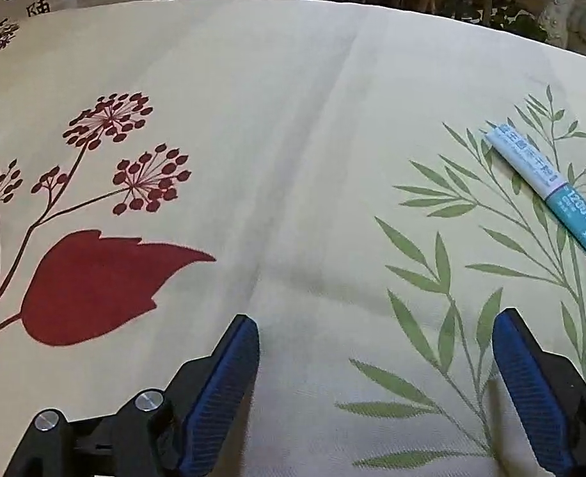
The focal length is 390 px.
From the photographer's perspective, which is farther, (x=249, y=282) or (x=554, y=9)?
(x=554, y=9)

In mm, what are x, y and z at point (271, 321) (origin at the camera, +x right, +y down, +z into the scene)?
(-8, 28, 132)

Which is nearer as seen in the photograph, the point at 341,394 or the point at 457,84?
the point at 341,394

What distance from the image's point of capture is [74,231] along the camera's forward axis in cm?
15.7

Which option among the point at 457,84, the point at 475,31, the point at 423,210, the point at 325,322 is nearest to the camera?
the point at 325,322

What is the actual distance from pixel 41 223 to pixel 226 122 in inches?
4.26

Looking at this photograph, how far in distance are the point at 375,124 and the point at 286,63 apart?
3.25 inches

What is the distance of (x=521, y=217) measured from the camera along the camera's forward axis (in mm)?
154

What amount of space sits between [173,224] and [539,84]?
0.847 ft

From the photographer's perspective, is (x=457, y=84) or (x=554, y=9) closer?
(x=457, y=84)

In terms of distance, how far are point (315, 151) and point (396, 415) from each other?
0.122m

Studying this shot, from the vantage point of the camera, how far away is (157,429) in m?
0.076

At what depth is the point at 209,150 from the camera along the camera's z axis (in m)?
0.185

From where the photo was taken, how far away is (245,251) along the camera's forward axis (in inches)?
5.85

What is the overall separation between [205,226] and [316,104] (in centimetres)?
9.5

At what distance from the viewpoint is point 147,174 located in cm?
17.6

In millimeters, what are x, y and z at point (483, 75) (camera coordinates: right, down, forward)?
(126, -113, 229)

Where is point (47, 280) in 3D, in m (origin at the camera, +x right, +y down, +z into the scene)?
(-0.105, 0.018, 0.142)

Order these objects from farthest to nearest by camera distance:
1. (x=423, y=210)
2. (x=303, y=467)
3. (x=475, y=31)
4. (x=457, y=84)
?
1. (x=475, y=31)
2. (x=457, y=84)
3. (x=423, y=210)
4. (x=303, y=467)

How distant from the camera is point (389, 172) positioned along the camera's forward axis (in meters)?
0.172

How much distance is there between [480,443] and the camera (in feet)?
0.331

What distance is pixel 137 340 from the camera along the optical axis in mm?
128

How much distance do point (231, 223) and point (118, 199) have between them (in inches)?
2.29
